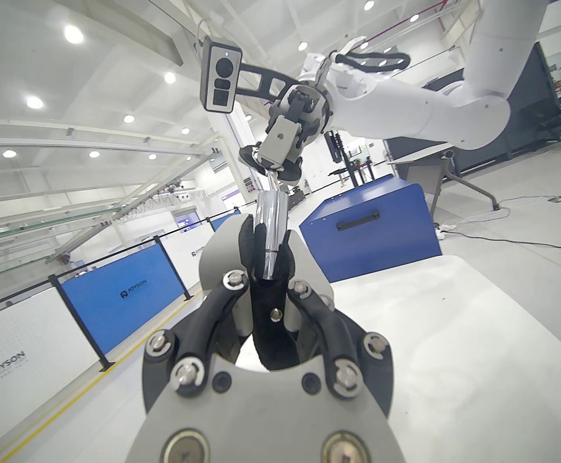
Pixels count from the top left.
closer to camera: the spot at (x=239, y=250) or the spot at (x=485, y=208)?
the spot at (x=239, y=250)
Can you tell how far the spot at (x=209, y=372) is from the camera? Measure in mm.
around 62 mm
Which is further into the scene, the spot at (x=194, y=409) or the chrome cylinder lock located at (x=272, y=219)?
the chrome cylinder lock located at (x=272, y=219)
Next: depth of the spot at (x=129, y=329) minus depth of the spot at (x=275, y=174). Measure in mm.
around 2929 mm
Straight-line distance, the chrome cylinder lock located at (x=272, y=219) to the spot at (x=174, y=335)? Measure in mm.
around 74 mm
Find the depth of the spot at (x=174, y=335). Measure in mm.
around 75 mm
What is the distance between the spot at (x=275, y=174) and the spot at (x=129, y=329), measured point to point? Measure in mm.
around 3907 mm
